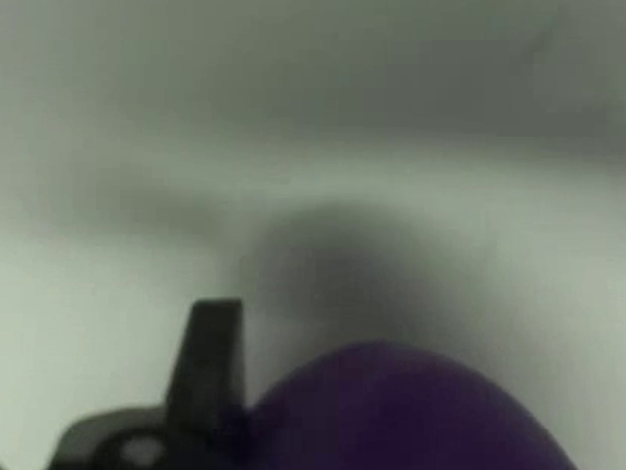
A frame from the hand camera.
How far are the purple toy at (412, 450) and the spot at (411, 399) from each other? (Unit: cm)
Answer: 1.1
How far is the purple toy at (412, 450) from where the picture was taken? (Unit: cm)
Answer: 15.2
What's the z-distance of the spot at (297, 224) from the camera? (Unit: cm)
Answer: 18.3
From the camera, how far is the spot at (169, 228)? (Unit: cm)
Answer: 18.1
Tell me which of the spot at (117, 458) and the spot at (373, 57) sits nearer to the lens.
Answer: spot at (117, 458)
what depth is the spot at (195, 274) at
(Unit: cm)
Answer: 18.4
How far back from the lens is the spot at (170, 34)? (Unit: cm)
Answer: 17.0
